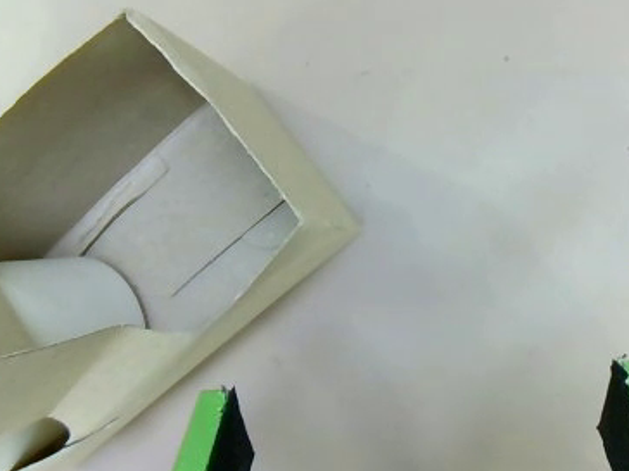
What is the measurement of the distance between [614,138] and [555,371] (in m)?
0.09

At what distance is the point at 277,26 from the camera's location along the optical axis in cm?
25.7

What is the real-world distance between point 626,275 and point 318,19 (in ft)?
0.53

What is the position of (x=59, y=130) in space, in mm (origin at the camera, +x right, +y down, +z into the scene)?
(-89, -36, 205)

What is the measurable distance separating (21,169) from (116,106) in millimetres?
42

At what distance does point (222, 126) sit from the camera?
10.20 inches

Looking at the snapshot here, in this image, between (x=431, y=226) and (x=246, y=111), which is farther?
(x=431, y=226)

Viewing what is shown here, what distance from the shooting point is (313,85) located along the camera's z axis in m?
0.25

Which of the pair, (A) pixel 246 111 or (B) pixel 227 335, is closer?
(A) pixel 246 111

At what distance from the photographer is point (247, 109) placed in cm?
21.3

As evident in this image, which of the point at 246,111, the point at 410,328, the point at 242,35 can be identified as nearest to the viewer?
the point at 246,111

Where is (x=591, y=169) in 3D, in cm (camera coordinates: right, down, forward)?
(10.4, -2.5, 22.0)

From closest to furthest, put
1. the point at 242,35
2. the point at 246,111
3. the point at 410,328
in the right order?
the point at 246,111
the point at 410,328
the point at 242,35

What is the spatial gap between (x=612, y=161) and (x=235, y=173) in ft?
0.49

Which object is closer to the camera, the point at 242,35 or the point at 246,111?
the point at 246,111

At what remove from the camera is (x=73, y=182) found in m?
0.24

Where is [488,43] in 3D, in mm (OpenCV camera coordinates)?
(67, -76, 233)

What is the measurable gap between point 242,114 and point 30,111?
7.0 centimetres

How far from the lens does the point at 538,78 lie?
228mm

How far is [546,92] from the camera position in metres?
0.23

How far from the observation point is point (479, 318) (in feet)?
0.75

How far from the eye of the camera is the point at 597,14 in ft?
0.73

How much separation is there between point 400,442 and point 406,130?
0.12 metres
